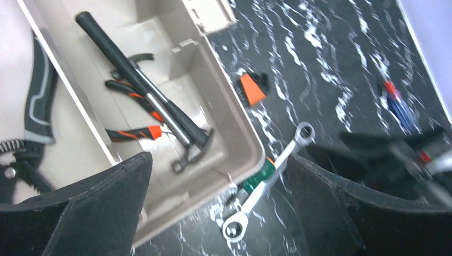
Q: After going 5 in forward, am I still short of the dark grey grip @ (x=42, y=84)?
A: No
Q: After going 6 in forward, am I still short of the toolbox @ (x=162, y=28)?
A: Yes
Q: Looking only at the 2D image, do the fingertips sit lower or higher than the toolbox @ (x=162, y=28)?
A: In the 2D image, the fingertips appear lower than the toolbox @ (x=162, y=28).
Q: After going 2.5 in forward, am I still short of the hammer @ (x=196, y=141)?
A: Yes
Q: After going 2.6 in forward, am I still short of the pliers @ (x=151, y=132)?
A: Yes
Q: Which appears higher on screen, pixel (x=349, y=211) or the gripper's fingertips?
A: In the image, the gripper's fingertips appear higher than pixel (x=349, y=211).
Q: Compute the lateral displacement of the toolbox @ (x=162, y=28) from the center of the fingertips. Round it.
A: From here, 4 in to the left.
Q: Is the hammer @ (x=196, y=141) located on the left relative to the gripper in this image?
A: Yes
